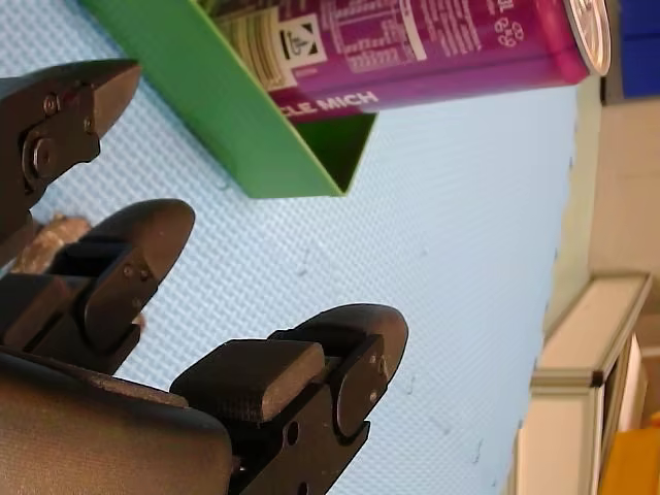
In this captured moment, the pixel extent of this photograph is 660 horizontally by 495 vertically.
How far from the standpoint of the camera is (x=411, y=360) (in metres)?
0.364

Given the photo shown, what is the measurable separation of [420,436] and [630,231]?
3.741 feet

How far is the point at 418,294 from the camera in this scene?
14.41 inches

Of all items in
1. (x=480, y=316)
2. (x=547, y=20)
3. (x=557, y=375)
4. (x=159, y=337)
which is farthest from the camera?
(x=557, y=375)

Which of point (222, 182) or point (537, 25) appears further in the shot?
point (222, 182)

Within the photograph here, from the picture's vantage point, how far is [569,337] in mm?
1157

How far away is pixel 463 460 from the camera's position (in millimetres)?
400

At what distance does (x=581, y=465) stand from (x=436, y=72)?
102.5 cm

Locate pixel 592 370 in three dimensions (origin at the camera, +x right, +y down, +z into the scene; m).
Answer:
(0.460, 0.241, 1.039)

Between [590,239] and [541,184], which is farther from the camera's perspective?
[590,239]

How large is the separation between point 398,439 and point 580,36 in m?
0.235

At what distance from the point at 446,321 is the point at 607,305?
0.977 metres

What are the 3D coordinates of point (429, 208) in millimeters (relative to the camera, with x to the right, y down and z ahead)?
(69, -3, 378)

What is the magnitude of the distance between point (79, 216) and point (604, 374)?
3.289 ft

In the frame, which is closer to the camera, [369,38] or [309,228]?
[369,38]

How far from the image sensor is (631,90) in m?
1.425

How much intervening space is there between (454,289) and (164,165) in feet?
0.669

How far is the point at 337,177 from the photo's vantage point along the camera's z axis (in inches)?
10.44

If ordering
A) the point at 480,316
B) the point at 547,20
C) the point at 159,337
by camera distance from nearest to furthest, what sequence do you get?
the point at 547,20 → the point at 159,337 → the point at 480,316

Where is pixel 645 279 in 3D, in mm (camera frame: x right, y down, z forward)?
(676, 125, 1276)

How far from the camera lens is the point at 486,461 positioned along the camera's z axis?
425 millimetres

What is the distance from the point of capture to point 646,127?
4.503 feet

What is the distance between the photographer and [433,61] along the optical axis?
200mm
